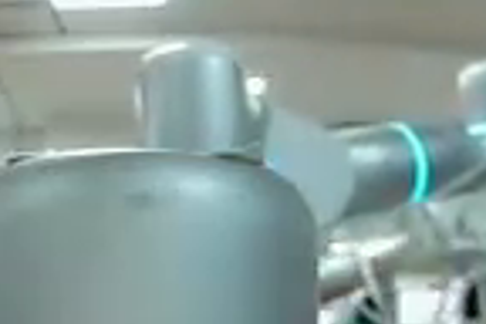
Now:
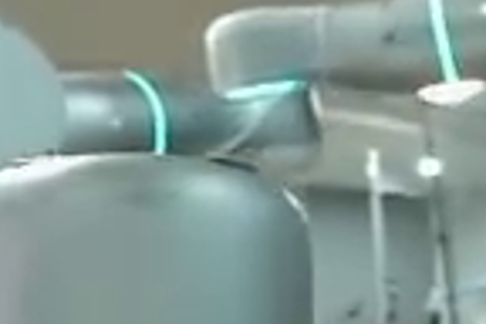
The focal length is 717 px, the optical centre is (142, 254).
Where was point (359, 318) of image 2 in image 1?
out of view
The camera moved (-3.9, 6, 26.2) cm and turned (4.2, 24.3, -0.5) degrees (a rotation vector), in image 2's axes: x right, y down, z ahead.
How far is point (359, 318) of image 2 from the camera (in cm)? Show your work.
Same point in image 1: out of view, so can't triangulate
Depth ~ 504.3 cm
